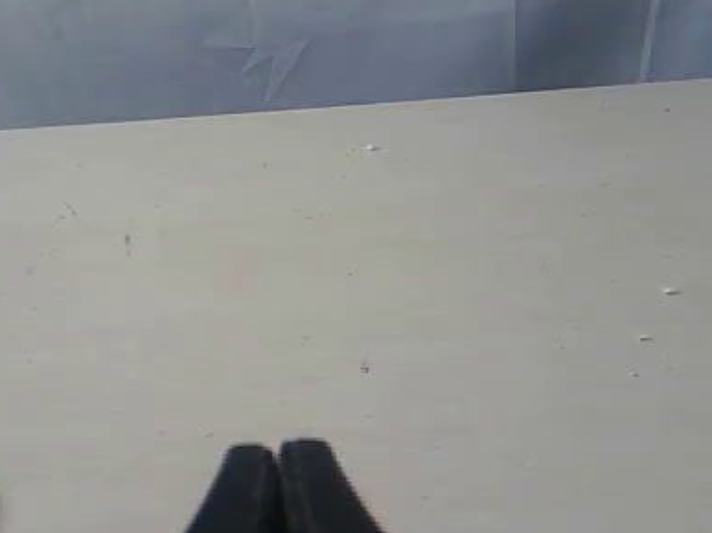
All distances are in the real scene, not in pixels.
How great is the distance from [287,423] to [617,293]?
18.9 centimetres

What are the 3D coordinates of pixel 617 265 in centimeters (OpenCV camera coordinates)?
(13.7, 0.0, 49.6)

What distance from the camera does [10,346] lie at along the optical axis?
0.439 m

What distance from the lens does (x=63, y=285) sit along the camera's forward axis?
0.485m

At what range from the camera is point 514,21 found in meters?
0.793

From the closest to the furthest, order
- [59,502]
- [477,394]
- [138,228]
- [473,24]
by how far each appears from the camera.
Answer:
1. [59,502]
2. [477,394]
3. [138,228]
4. [473,24]

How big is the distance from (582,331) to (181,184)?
27.4cm

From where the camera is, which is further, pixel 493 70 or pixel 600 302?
pixel 493 70

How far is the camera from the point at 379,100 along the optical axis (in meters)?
0.824

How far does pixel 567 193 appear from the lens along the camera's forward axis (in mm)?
566

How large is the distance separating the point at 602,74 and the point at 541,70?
0.053 meters

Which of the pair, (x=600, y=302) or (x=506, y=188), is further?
(x=506, y=188)

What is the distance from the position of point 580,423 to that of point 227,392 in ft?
0.503

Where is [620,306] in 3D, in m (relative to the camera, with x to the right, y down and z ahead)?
(0.130, 0.020, 0.465)

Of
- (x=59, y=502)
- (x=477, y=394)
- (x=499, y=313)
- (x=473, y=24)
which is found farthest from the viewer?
(x=473, y=24)

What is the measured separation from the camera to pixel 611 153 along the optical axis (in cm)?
61.2

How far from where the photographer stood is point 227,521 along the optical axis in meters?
0.093

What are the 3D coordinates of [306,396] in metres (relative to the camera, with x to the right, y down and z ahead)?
(-0.022, 0.059, 0.408)

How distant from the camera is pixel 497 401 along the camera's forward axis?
0.404m

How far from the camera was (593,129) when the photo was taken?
2.109 feet

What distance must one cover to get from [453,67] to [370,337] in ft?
1.411

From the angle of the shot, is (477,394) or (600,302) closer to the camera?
(477,394)

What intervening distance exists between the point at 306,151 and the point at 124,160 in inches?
5.00
